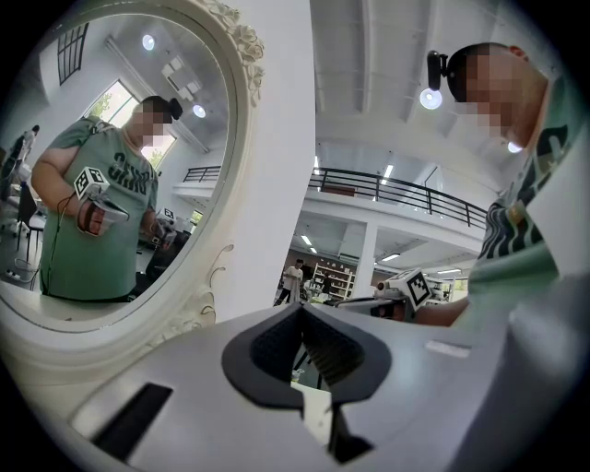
Give me the range from the camera to the point at 389,147. Use meters. Round it. Reply in plain English.

About 3.5 meters.

Give me the range from the camera to the point at 389,158. Use meters. Round it. Reply in plain English.

About 3.8 meters.

Give me the range from the camera to the point at 198,316. Use meters. Round it. Reply in plain English.

About 0.3 meters.

Give me the range from the camera to the point at 340,175. Use meters. Round it. Reply in plain English.

About 3.4 meters.

Give me the range from the camera to the point at 400,159. Use meters. Round it. Reply in plain English.

About 3.6 meters.

